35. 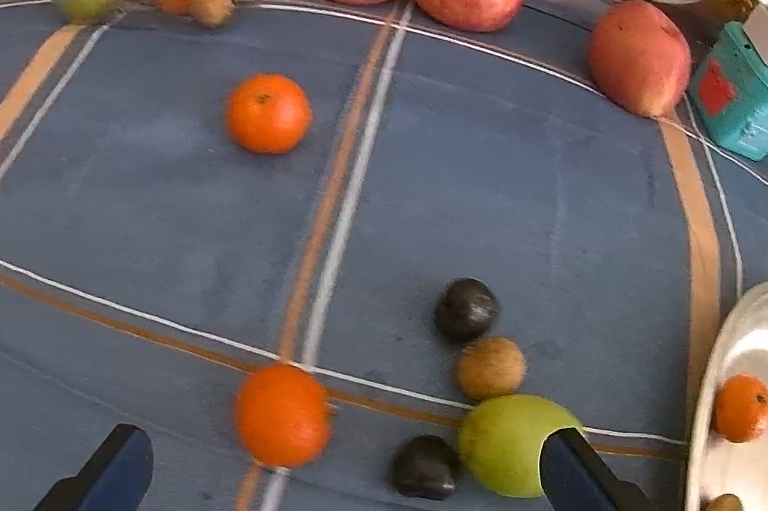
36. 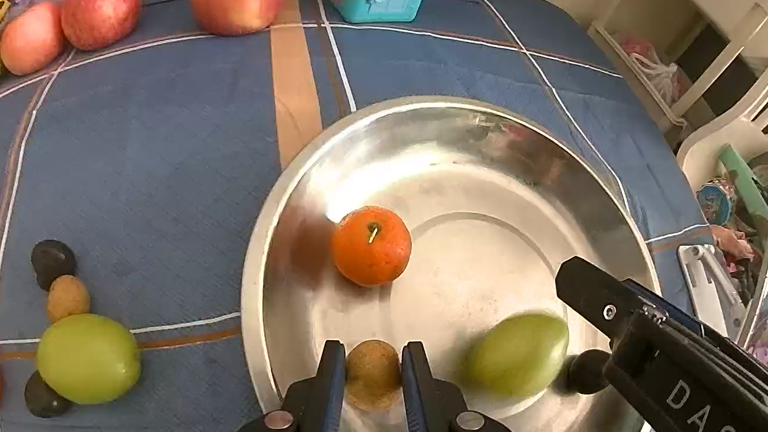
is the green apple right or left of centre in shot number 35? right
